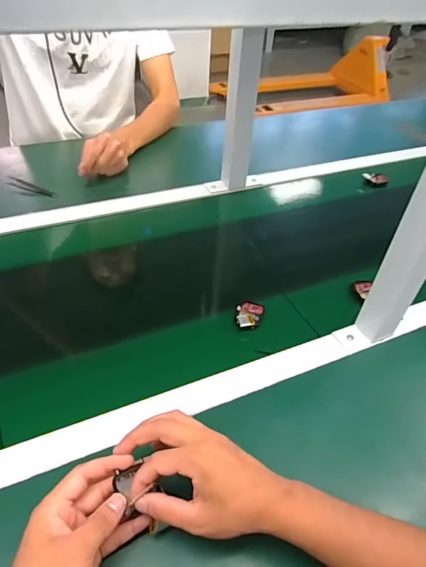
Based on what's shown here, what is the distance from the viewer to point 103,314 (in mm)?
1511

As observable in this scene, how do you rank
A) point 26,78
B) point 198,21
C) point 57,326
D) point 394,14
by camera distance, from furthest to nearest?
point 57,326
point 26,78
point 394,14
point 198,21

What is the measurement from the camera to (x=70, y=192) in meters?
1.047

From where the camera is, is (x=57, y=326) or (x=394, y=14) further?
(x=57, y=326)

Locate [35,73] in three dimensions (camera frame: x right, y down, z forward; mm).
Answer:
(-364, -427, 887)

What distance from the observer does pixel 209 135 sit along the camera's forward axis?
1.090m

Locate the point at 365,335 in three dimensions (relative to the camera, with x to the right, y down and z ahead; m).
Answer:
(0.209, 0.073, 0.547)

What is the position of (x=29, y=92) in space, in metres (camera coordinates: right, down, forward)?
(-0.386, -0.399, 0.906)

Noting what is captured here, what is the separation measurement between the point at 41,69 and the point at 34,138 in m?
0.147

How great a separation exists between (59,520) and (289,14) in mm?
395

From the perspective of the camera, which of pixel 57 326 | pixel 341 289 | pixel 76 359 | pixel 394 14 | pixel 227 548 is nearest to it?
pixel 394 14

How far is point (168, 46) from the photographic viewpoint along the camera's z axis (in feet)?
3.314

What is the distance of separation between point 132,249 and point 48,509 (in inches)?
43.64

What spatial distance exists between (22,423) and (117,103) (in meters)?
0.778

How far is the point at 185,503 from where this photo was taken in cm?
31.9

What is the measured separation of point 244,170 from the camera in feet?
2.659

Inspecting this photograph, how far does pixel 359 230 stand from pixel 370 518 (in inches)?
33.22

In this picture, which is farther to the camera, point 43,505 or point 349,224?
point 349,224

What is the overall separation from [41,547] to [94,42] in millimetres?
942

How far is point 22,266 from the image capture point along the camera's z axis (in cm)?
103.9

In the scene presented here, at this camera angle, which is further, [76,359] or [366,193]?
[366,193]

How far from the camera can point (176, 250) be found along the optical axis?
1.324 meters

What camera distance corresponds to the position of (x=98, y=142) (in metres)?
0.799
